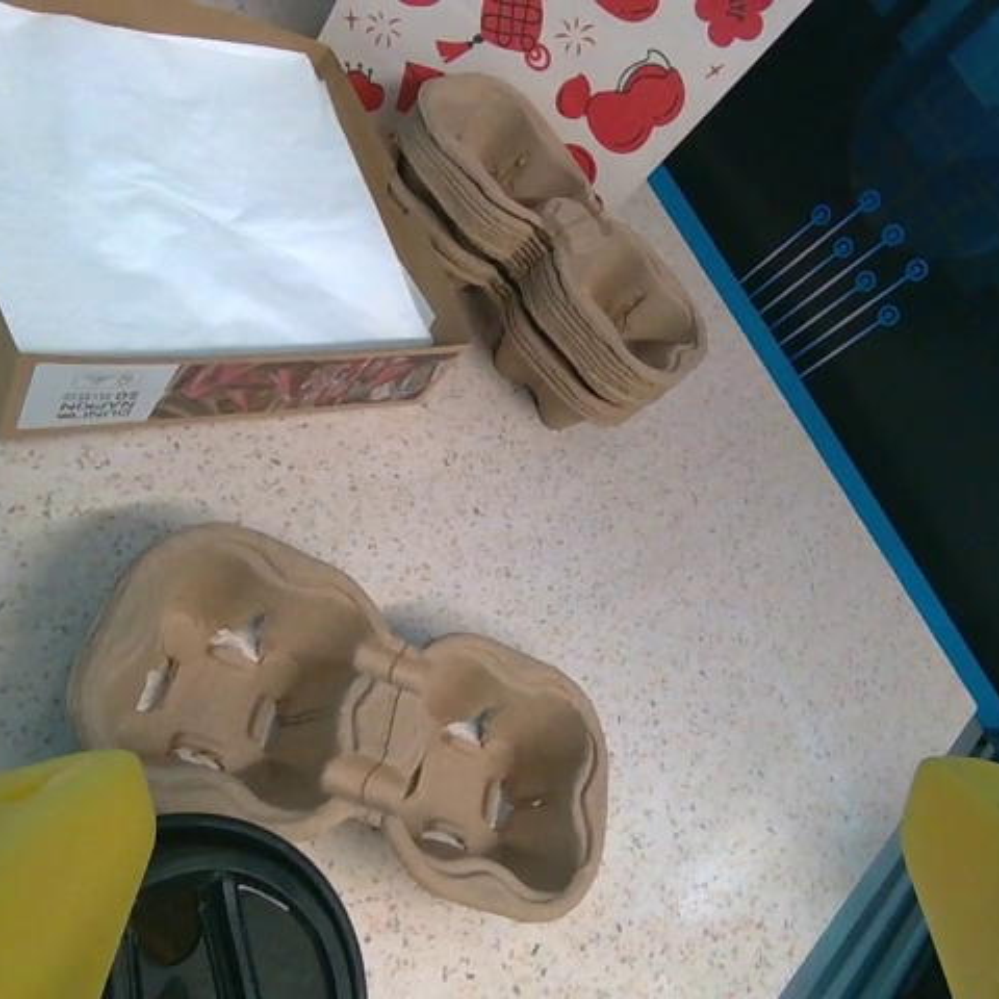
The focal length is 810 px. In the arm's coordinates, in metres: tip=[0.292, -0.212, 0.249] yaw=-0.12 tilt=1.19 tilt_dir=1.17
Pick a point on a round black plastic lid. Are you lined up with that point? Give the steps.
Round black plastic lid: at (234, 916)
Going straight down, the gripper lands at: (205, 922)
Error right in the picture: about 0.005 m
Error up in the picture: about 0.002 m
Picture right, in the arm's axes = (cos(yaw), sin(yaw)) = (cos(-0.12), sin(-0.12)) = (0.993, -0.120)
Picture up, in the arm's axes = (-sin(yaw), cos(yaw)) = (0.120, 0.993)
Move = error right * picture right + error up * picture up = 0.005 * (0.993, -0.120) + 0.002 * (0.120, 0.993) = (0.005, 0.001) m
Goal = tip + move = (0.292, -0.212) + (0.005, 0.001) = (0.297, -0.211) m
Length of the move = sqrt(0.005^2 + 0.001^2) = 0.005 m
Lined up (within 0.02 m)? 0.005 < 0.02, so yes
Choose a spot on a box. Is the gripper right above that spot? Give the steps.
Box: at (36, 394)
Going straight down, the gripper lands at: (205, 922)
Error right in the picture: about -0.079 m
Error up in the picture: about 0.175 m
Picture right, in the arm's axes = (cos(yaw), sin(yaw)) = (cos(-0.12), sin(-0.12)) = (0.993, -0.120)
Picture up, in the arm's axes = (-sin(yaw), cos(yaw)) = (0.120, 0.993)
Move = error right * picture right + error up * picture up = -0.079 * (0.993, -0.120) + 0.175 * (0.120, 0.993) = (-0.057, 0.183) m
Goal = tip + move = (0.292, -0.212) + (-0.057, 0.183) = (0.235, -0.029) m
Length of the move = sqrt((-0.057)^2 + 0.183^2) = 0.192 m
Lined up (within 0.02 m)? 0.192 >= 0.02, so no
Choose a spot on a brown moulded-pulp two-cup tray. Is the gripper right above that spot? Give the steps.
Brown moulded-pulp two-cup tray: at (238, 664)
Going straight down, the gripper lands at: (205, 922)
Error right in the picture: about 0.023 m
Error up in the picture: about 0.108 m
Picture right, in the arm's axes = (cos(yaw), sin(yaw)) = (cos(-0.12), sin(-0.12)) = (0.993, -0.120)
Picture up, in the arm's axes = (-sin(yaw), cos(yaw)) = (0.120, 0.993)
Move = error right * picture right + error up * picture up = 0.023 * (0.993, -0.120) + 0.108 * (0.120, 0.993) = (0.036, 0.104) m
Goal = tip + move = (0.292, -0.212) + (0.036, 0.104) = (0.328, -0.108) m
Length of the move = sqrt(0.036^2 + 0.104^2) = 0.110 m
Lined up (within 0.02 m)? 0.110 >= 0.02, so no
